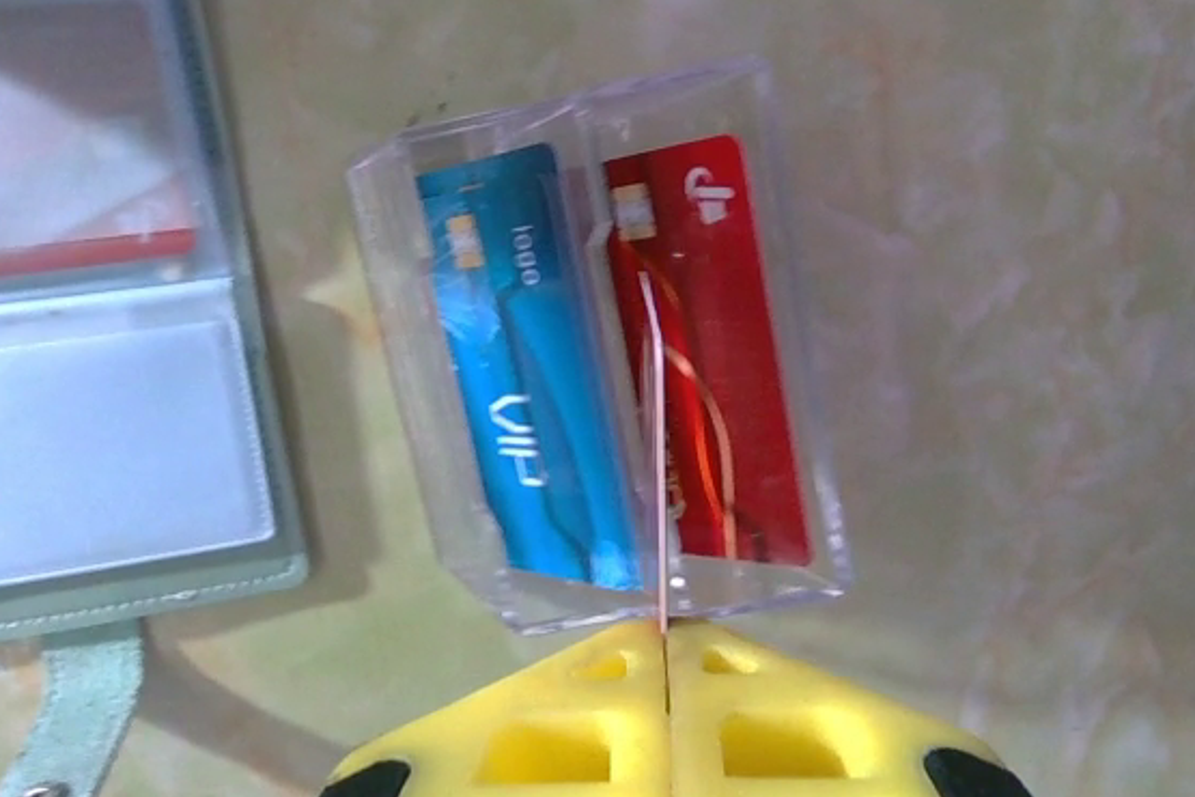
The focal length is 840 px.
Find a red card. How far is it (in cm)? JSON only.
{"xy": [679, 197], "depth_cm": 15.6}
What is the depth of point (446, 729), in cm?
6.8
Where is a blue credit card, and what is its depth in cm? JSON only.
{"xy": [511, 311], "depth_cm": 17.1}
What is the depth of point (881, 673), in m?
0.240
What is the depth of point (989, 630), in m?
0.244
